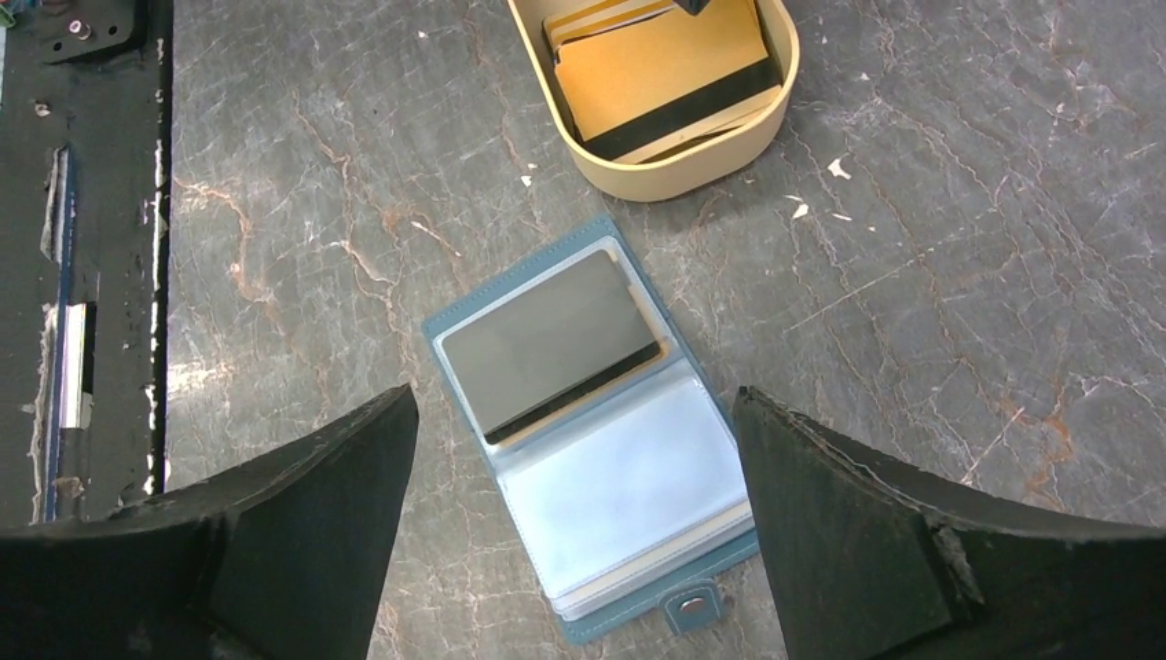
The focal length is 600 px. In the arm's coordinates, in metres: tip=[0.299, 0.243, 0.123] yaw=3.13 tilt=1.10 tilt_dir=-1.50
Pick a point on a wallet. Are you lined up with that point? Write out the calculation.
Wallet: at (597, 420)
Spot straight below the gripper: (618, 422)
Gap right in the image ≈ -0.009 m
Gap up in the image ≈ 0.001 m
Image right, in the arm's axes = (cos(yaw), sin(yaw)) = (cos(3.13), sin(3.13)) = (-1.000, 0.012)
Image up, in the arm's axes = (-sin(yaw), cos(yaw)) = (-0.012, -1.000)
Move = gap right * image right + gap up * image up = -0.009 * (-1.000, 0.012) + 0.001 * (-0.012, -1.000) = (0.009, -0.001) m
Target = tip + move = (0.299, 0.243) + (0.009, -0.001) = (0.308, 0.242) m
Distance to move = sqrt(0.009^2 + (-0.001)^2) = 0.009 m
Lined up (within 0.02 m)? 0.009 < 0.02, so yes
